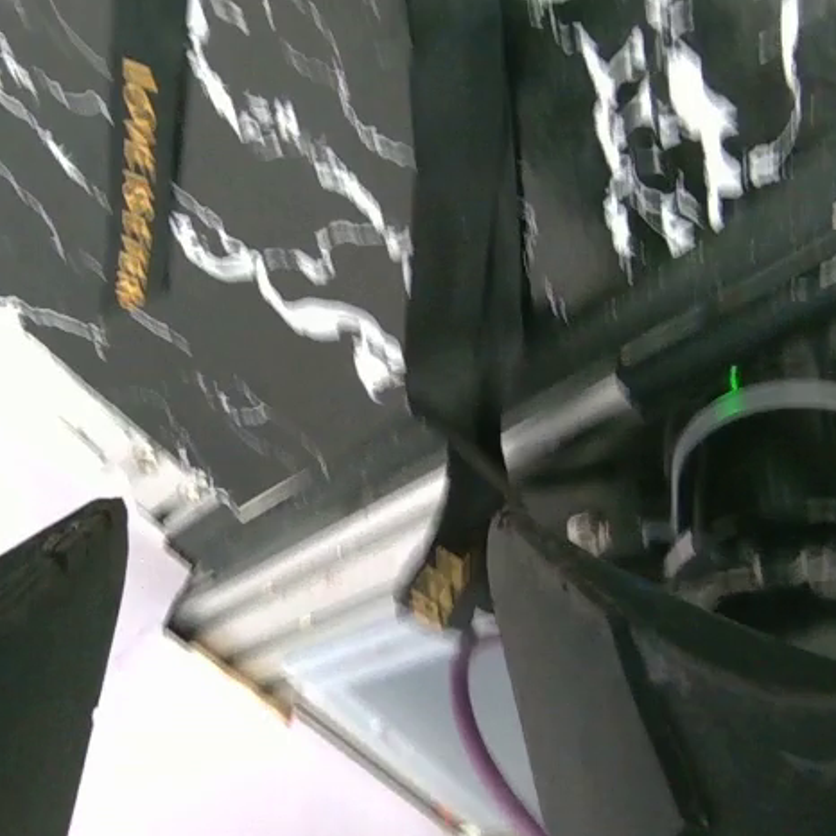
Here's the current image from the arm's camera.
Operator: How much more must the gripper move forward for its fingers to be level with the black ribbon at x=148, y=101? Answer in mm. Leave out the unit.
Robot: 153
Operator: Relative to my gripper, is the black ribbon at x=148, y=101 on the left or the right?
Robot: left
